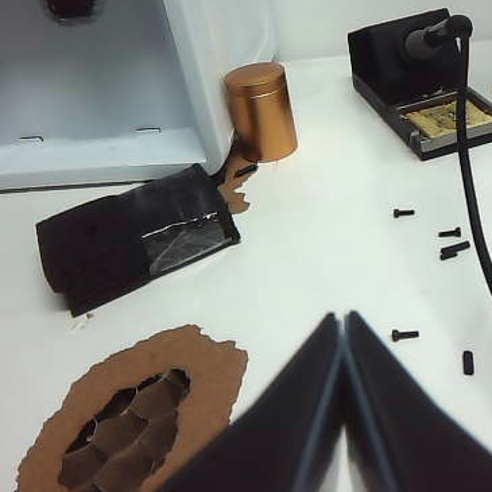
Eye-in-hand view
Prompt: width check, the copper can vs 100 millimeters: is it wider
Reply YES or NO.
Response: NO.

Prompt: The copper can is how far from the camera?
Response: Approx. 447 millimeters.

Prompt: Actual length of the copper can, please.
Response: Approx. 75 millimeters.

